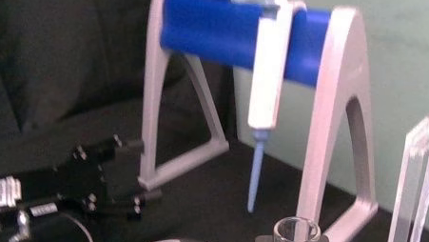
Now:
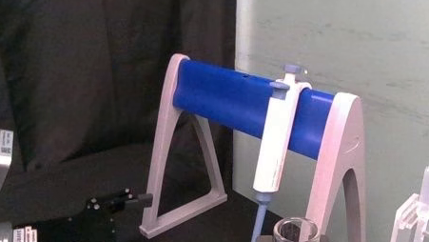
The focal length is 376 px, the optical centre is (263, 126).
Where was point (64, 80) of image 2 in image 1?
[49, 33]
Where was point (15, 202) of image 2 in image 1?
[12, 162]
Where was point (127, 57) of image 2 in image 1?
[115, 6]
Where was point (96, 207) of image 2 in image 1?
[83, 156]
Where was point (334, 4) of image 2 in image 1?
out of view
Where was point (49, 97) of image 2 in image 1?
[36, 53]
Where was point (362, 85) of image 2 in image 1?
[368, 20]
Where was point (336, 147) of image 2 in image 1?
[336, 70]
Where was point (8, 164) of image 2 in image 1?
out of view
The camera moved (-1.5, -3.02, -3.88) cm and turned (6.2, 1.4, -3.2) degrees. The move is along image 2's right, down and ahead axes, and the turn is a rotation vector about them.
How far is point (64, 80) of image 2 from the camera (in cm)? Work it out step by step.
Match in image 1: (49, 33)
Lens distortion: small
With the camera's turn undone = (49, 33) rotated by (-6.2, -1.4, 3.2) degrees = (46, 62)
Shift in x = 46 - 64 = -18 px
Pixels from centre = 46 - 263 = -217 px
Depth = (focal length × move right - pixels from centre × move ahead) / shift = (376 × (-1.5) - (-217) × (-3.88)) / (-18) = (-564 - 841.96) / (-18) = -1405.96 / (-18) = 78.1 cm
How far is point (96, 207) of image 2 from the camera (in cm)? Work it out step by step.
Match in image 1: (83, 156)
Lens distortion: small
With the camera's turn undone = (83, 156) rotated by (-6.2, -1.4, 3.2) degrees = (66, 187)
Shift in x = 66 - 96 = -30 px
Pixels from centre = 66 - 263 = -197 px
Depth = (focal length × move right - pixels from centre × move ahead) / shift = (376 × (-1.5) - (-197) × (-3.88)) / (-30) = (-564 - 764.36) / (-30) = -1328.36 / (-30) = 44.3 cm
